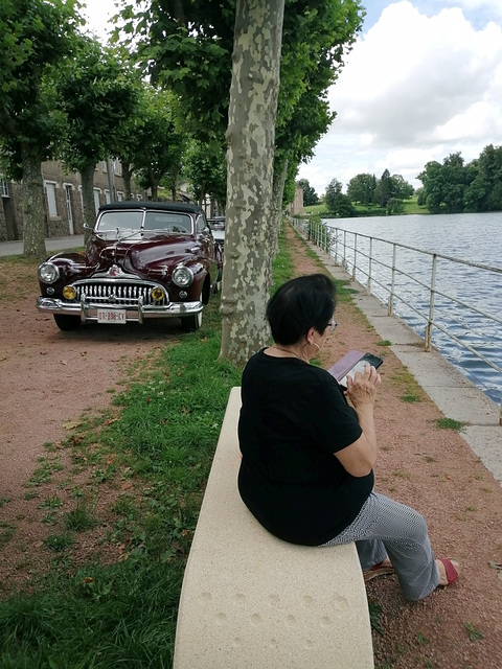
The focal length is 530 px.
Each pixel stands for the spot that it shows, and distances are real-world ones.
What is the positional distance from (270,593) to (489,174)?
8884cm

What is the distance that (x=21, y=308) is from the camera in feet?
31.8

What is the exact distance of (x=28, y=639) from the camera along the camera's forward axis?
7.02 ft

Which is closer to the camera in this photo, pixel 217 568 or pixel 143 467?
pixel 217 568

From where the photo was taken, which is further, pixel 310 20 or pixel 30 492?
pixel 310 20

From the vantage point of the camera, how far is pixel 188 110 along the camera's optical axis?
8.05 m

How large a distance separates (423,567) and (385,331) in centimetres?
606

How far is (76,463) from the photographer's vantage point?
12.4 ft

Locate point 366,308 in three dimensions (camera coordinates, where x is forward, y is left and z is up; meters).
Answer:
(10.15, -2.22, 0.49)

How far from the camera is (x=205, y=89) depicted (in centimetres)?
744

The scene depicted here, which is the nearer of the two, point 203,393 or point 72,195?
point 203,393

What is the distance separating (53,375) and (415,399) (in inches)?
150

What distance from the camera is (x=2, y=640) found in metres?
2.10

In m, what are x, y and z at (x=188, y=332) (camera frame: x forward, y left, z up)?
(7.71, 0.91, 0.02)

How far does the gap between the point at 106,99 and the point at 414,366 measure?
44.7ft

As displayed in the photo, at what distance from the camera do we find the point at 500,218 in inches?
2778

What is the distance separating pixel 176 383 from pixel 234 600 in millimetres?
3641

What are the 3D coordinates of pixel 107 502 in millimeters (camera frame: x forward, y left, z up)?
(3301, 900, -1051)

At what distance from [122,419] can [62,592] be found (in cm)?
204

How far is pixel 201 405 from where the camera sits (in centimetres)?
471

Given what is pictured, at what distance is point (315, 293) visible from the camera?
6.34 feet

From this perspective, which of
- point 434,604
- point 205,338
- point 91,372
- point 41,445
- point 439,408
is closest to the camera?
point 434,604

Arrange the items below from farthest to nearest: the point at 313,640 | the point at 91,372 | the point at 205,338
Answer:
the point at 205,338 → the point at 91,372 → the point at 313,640
